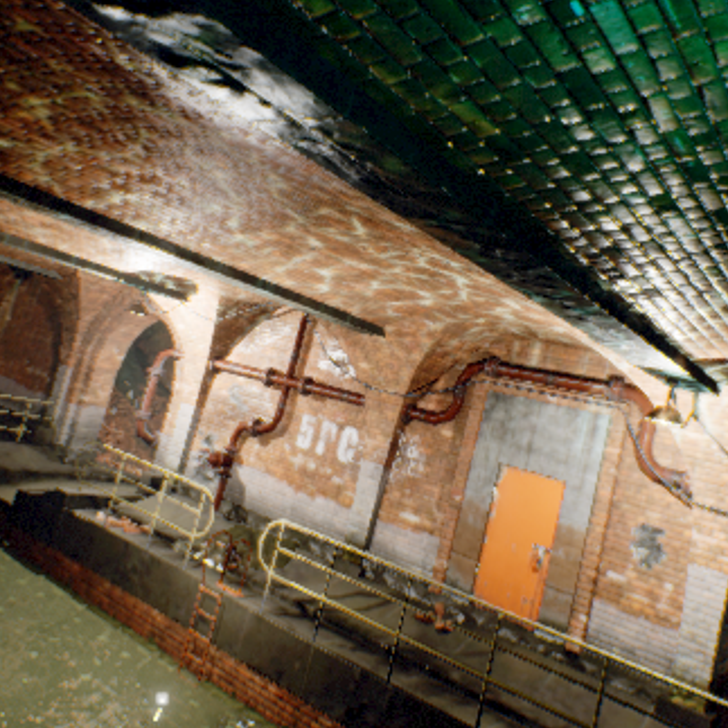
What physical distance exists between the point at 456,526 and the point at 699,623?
3.61 m

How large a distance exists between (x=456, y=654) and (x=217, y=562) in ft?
14.0

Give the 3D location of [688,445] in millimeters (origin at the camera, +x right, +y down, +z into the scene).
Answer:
(4124, 996, 9144)

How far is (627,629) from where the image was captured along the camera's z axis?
9.74 metres

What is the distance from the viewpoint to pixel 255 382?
14.7 m

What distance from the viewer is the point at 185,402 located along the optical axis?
50.8ft

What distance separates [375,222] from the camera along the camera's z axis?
611 centimetres

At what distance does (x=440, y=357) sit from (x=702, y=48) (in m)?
9.29

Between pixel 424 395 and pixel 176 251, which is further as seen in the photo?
pixel 424 395

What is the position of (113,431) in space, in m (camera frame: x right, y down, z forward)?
(-7.07, 1.83, 20.88)

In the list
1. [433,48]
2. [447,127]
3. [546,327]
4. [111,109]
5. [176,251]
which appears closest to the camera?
[433,48]

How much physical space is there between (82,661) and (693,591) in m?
9.70

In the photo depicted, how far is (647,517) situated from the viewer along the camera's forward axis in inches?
386

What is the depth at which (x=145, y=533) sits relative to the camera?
43.8 feet

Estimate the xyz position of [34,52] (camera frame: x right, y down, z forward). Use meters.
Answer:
(-1.99, -1.89, 4.28)

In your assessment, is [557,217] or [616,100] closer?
[616,100]

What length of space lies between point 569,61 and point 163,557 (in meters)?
11.1

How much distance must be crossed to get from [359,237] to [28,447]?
1363cm

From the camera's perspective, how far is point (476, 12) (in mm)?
2324

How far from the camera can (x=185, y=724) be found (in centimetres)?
1074

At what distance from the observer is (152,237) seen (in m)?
7.96

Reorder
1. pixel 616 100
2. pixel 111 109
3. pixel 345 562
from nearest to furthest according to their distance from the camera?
1. pixel 616 100
2. pixel 111 109
3. pixel 345 562

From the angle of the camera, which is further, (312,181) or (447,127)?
(312,181)
